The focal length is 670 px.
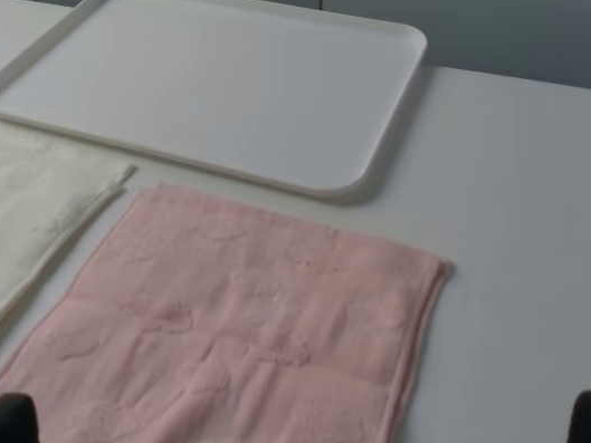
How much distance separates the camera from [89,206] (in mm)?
529

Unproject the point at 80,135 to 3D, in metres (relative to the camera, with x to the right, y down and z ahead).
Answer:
(-0.188, -0.075, 0.590)

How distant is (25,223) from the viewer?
0.51 metres

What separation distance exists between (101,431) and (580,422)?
334mm

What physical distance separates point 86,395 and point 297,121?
1.008ft

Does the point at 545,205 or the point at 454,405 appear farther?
the point at 545,205

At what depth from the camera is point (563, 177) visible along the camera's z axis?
1.795 ft

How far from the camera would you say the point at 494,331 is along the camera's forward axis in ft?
1.45

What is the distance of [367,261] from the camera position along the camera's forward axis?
48.4 centimetres

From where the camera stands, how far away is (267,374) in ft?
1.37

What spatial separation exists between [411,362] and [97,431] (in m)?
0.20

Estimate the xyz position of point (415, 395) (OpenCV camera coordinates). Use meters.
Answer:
(0.073, 0.106, 0.410)

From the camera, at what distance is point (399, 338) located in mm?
435

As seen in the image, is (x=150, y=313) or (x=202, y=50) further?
(x=202, y=50)

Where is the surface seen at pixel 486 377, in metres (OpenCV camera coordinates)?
(0.118, 0.097, 0.418)

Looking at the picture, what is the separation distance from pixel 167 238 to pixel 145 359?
0.11m

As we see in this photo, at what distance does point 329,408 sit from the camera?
399 millimetres

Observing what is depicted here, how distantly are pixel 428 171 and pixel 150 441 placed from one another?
30.8 cm

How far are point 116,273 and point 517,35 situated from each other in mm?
485

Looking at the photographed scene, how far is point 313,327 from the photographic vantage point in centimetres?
44.3

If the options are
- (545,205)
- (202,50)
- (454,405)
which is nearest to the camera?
(454,405)

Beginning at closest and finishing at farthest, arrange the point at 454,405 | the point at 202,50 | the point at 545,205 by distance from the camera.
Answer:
the point at 454,405 → the point at 545,205 → the point at 202,50

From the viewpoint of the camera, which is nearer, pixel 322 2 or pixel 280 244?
pixel 280 244
